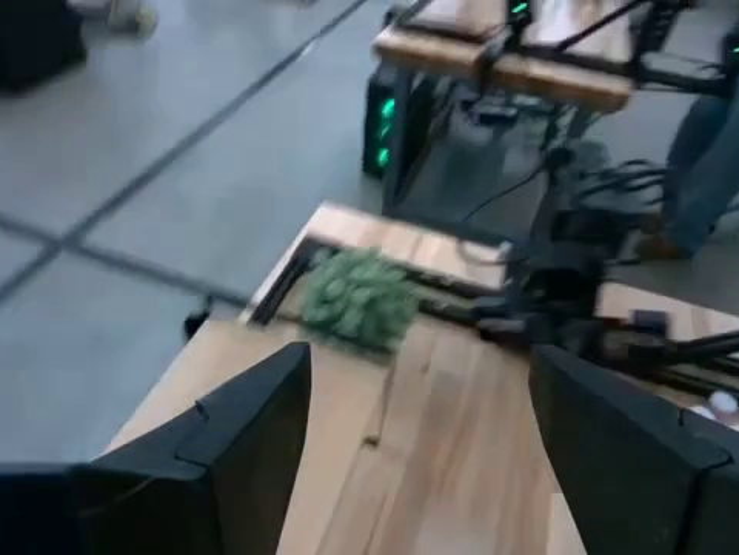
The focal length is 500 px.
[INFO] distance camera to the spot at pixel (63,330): 1.71 m.
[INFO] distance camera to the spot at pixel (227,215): 2.20 m.
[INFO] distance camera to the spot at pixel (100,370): 1.60 m.
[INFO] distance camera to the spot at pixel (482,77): 1.46 m.
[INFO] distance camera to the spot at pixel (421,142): 2.34 m.
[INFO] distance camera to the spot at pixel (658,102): 2.98 m.
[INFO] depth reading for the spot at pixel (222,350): 0.49 m.
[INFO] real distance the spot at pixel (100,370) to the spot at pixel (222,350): 1.33 m.
